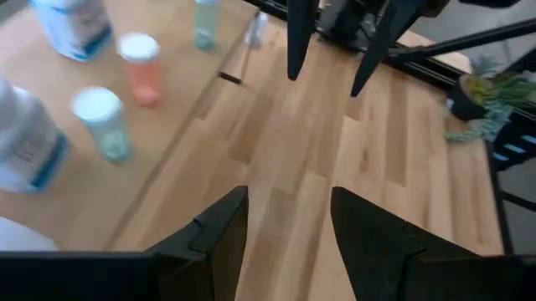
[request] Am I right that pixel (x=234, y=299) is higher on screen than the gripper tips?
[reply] No.
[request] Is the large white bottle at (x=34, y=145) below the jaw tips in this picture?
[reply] No.
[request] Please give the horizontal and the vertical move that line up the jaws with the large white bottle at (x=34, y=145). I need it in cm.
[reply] It needs 16.1 centimetres left and 0.1 centimetres up.
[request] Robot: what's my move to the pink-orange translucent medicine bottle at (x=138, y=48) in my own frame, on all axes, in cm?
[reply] 10.9 centimetres left, 6.0 centimetres up and 12.0 centimetres forward from the fingertips.
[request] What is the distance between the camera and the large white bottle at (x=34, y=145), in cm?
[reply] Close to 17.1 centimetres.
